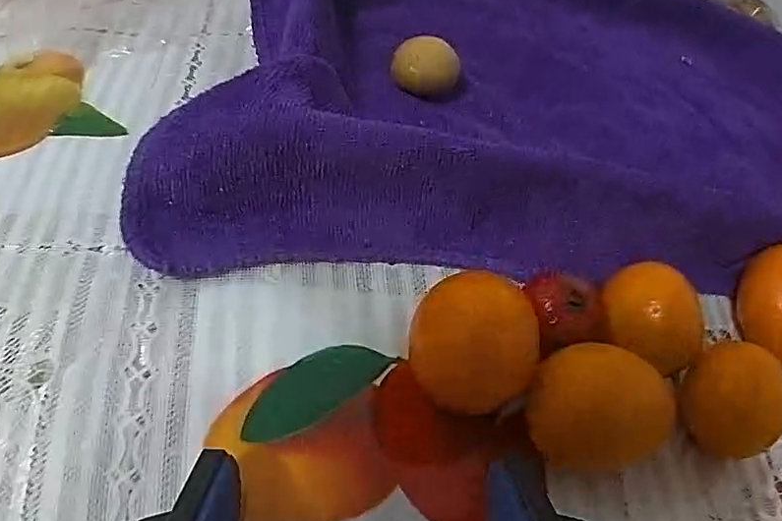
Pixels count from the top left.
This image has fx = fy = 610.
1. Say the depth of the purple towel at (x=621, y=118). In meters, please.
Around 0.236m
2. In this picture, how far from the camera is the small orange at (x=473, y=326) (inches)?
Around 5.2in
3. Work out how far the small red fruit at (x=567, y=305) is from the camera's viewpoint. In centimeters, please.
Around 15.0cm
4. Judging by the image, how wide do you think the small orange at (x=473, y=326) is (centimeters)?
Around 3.0cm
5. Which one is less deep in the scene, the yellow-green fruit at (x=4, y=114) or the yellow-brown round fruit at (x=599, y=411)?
The yellow-brown round fruit
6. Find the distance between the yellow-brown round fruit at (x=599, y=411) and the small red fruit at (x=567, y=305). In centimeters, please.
Around 3.2cm
